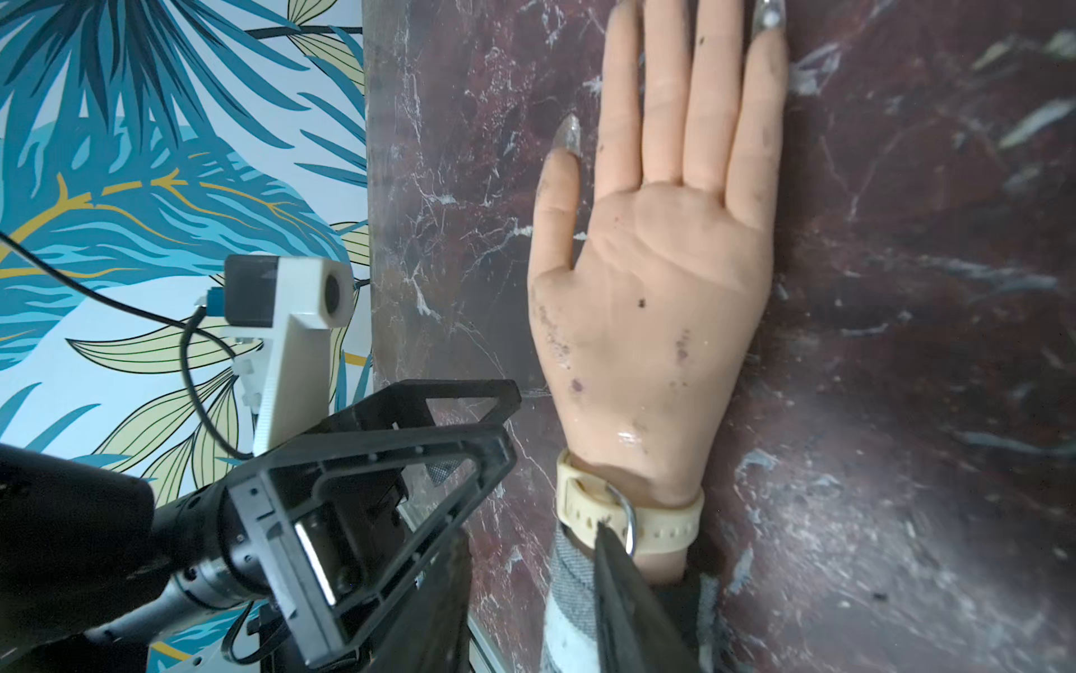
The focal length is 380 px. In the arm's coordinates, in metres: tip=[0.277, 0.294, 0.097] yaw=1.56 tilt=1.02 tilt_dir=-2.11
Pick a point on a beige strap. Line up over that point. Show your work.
Beige strap: pixel (667, 529)
Going straight down, the gripper lands at: (667, 490)
Error right in the picture ≈ 0.000 m
Error up in the picture ≈ -0.012 m
Picture right, in the arm's axes = (cos(yaw), sin(yaw)) = (cos(1.56), sin(1.56)) = (0.011, 1.000)
Picture up, in the arm's axes = (-sin(yaw), cos(yaw)) = (-1.000, 0.011)
Move = error right × picture right + error up × picture up = 0.000 × (0.011, 1.000) + (-0.012) × (-1.000, 0.011) = (0.012, 0.000) m
New position = tip + move = (0.277, 0.294) + (0.012, 0.000) = (0.289, 0.294) m
Distance to move = √(0.012² + 0.000²) = 0.012 m
Lined up already (within 0.02 m)? 0.012 < 0.02, so yes
